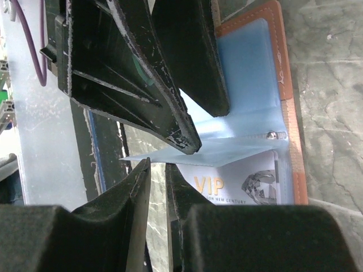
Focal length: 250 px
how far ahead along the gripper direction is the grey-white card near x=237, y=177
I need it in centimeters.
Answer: ~0.8 cm
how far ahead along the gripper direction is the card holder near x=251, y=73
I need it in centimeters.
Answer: ~5.1 cm
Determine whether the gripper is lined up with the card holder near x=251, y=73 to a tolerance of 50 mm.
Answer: no
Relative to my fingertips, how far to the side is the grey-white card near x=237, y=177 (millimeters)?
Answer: right by 56 mm
